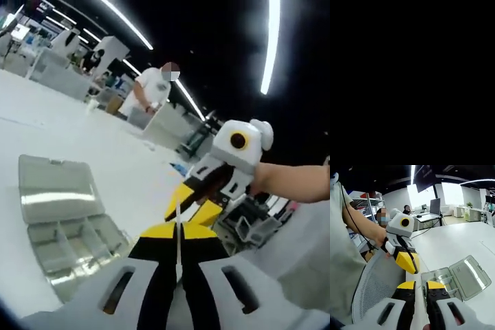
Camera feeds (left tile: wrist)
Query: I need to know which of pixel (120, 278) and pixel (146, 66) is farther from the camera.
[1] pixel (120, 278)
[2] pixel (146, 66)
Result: 2
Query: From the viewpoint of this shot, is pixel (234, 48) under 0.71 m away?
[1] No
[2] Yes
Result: 1
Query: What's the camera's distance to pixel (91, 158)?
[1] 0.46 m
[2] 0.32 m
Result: 1
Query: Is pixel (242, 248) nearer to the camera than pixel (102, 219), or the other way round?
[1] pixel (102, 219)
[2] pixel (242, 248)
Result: 1
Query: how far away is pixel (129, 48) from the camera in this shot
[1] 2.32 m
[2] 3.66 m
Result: 2
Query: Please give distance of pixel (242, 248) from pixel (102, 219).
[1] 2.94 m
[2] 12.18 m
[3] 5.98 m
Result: 1
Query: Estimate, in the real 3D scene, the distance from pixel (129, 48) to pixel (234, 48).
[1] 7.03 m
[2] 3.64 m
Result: 2
